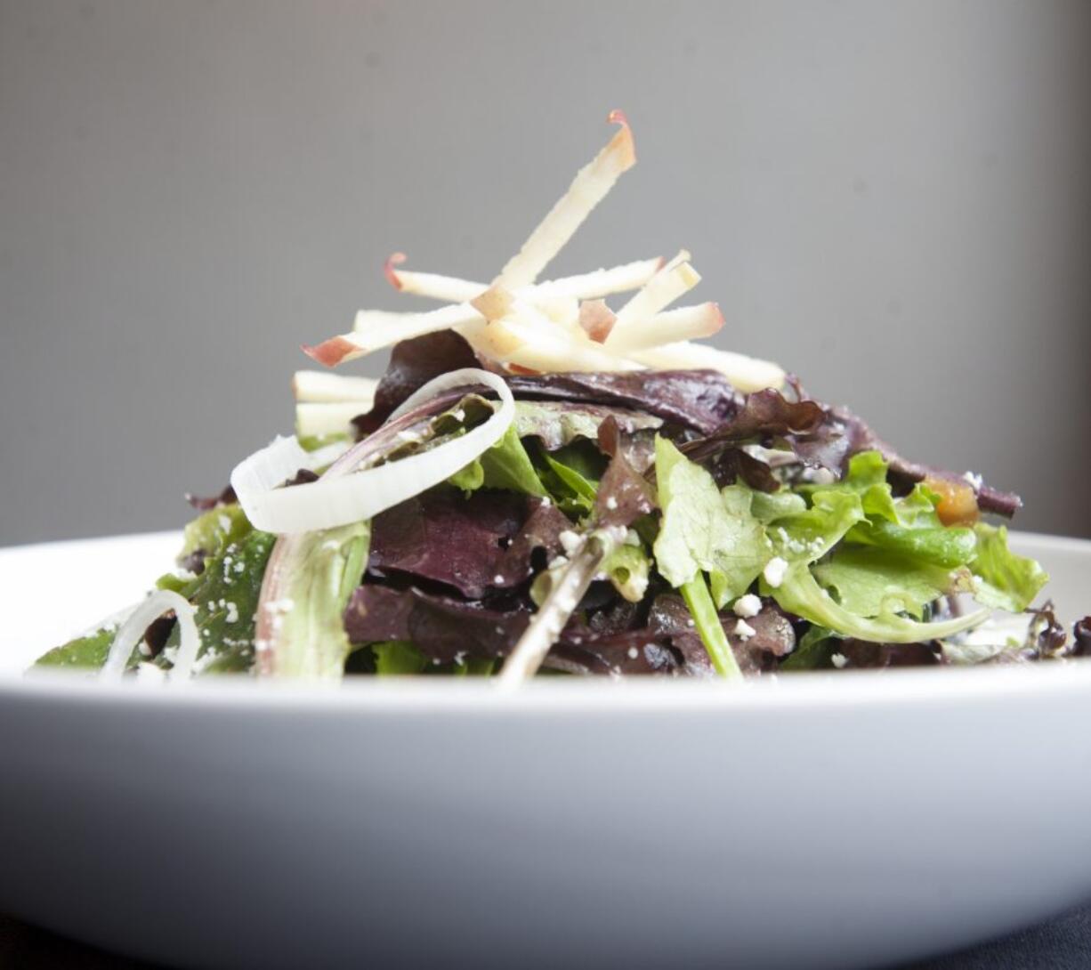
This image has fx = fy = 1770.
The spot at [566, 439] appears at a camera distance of 0.319m.
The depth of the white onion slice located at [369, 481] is 0.287m.
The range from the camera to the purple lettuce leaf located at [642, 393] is 0.334m.
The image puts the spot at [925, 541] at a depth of 0.326m.
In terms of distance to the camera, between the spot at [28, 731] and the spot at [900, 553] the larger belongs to the spot at [900, 553].
